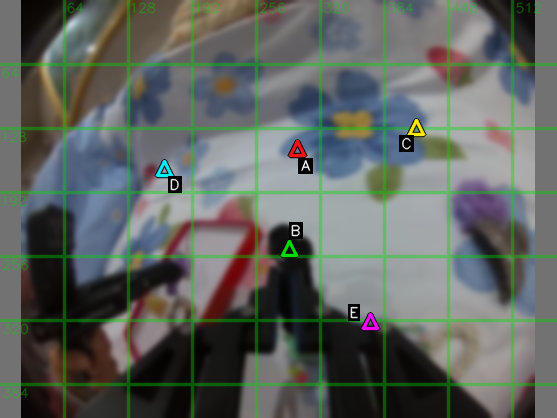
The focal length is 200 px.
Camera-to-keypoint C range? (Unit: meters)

Approximately 0.260 metres.

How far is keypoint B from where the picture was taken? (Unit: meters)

Looks like 0.130 metres.

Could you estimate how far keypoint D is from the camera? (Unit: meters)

Roughly 0.557 metres from the viewpoint.

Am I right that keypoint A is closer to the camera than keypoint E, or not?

No

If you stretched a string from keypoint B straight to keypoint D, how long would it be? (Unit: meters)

It's about 0.609 metres.

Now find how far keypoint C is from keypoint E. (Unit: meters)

Looks like 0.320 metres.

